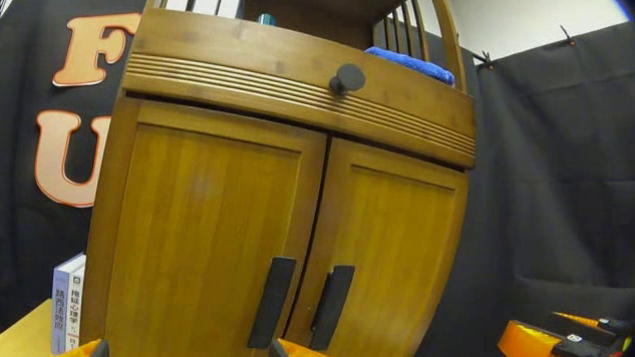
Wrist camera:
what is distance of the spot at pixel (208, 224) to the camera
Answer: approximately 0.369 m
Find the real distance, not the image one, between the spot at pixel (9, 339) and the books near (67, 304).
Answer: approximately 0.201 m
Depth reading at the spot at pixel (9, 339)?
Answer: approximately 0.361 m
What's the z-distance of the books near (67, 304) from the camera?
Answer: approximately 0.448 m
Would the spot at pixel (185, 166) be more than 0.7 m from the camera in this shot? Return a boolean.
Answer: false
Find the distance between the spot at pixel (185, 166) and the spot at pixel (194, 312).
Answer: approximately 0.217 m
What is the distance between the camera and the spot at pixel (194, 312)?
Answer: approximately 0.361 m
What's the length of the vector from the spot at pixel (238, 8) to the spot at pixel (208, 224)?
Answer: approximately 0.406 m
